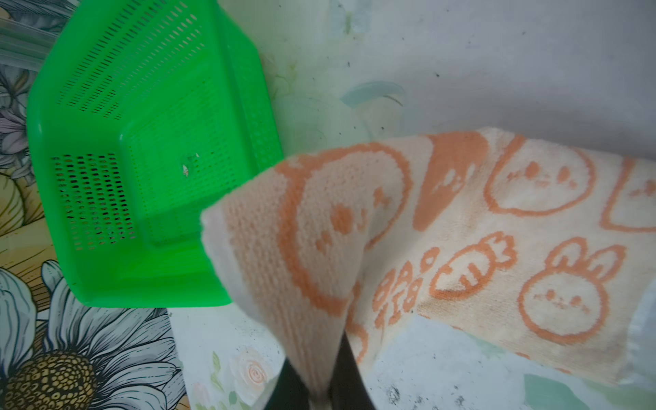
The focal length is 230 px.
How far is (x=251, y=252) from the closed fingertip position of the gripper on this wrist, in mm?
55

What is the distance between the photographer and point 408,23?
0.180m

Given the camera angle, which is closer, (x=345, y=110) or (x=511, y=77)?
(x=511, y=77)

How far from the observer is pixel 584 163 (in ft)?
0.384

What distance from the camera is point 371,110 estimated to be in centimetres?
20.0

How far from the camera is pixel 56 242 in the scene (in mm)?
313

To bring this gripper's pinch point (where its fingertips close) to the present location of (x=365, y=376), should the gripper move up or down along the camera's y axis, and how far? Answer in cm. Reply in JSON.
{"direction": "down", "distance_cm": 12.0}

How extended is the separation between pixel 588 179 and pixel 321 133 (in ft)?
0.590

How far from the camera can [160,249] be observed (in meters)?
0.362

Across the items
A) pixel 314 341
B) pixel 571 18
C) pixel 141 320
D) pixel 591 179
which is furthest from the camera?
pixel 141 320

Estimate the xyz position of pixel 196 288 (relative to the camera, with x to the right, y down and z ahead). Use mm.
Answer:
(-102, 70, 190)

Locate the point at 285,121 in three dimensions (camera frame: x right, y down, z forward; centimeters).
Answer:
(-3.6, -7.4, 24.0)

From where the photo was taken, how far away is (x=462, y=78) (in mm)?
169

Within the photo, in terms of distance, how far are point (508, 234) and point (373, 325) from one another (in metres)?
0.096

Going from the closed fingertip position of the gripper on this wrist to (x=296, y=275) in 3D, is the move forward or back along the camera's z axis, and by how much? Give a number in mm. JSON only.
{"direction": "back", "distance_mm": 35}

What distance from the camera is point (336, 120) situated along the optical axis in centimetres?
21.6

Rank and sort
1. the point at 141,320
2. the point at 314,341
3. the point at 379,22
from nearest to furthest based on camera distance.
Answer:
the point at 314,341, the point at 379,22, the point at 141,320

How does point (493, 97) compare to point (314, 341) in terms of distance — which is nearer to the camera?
point (314, 341)

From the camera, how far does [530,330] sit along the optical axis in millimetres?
150

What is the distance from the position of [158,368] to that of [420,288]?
50.3 cm

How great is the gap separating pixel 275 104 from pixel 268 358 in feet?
0.956

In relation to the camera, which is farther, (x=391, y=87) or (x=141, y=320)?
(x=141, y=320)

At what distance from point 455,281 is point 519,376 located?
0.099 m

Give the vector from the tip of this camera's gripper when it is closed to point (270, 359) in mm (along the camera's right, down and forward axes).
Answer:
(-62, 143, 200)

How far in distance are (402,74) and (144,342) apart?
0.546m

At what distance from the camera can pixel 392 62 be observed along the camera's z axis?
0.188 m

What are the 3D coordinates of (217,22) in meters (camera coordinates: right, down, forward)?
(-0.065, -0.104, 0.146)
